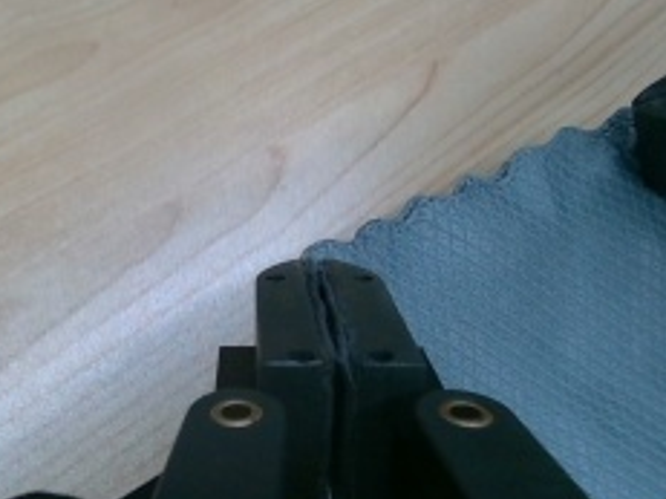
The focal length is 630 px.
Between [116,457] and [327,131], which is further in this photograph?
[327,131]

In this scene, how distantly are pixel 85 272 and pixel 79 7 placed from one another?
88 millimetres

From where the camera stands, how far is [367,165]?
17.6 cm

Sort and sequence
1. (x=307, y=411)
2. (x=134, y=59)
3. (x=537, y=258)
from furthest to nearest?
(x=134, y=59)
(x=537, y=258)
(x=307, y=411)

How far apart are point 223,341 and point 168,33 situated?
9.8 cm

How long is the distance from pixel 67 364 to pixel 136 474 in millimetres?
28

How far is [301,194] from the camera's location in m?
0.17

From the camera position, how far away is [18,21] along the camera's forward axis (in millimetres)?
171

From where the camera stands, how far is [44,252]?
138mm

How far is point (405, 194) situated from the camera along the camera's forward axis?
17.4 centimetres

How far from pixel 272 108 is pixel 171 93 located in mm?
28

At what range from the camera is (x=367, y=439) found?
76mm

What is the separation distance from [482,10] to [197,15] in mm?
98

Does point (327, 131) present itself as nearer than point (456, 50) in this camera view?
Yes

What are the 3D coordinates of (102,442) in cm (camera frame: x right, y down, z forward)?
(-4.7, 4.0, 12.1)

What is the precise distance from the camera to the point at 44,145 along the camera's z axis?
15.3 cm

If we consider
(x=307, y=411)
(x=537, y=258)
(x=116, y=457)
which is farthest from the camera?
(x=537, y=258)

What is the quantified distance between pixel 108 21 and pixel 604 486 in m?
0.17

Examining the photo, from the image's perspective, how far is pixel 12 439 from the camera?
0.383 feet

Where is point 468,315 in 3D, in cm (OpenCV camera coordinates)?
(2.8, 1.4, 13.7)

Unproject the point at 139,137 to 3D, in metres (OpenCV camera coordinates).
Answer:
(-0.051, -0.030, 0.162)

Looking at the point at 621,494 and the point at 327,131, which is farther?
the point at 327,131

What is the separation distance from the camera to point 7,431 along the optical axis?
117mm
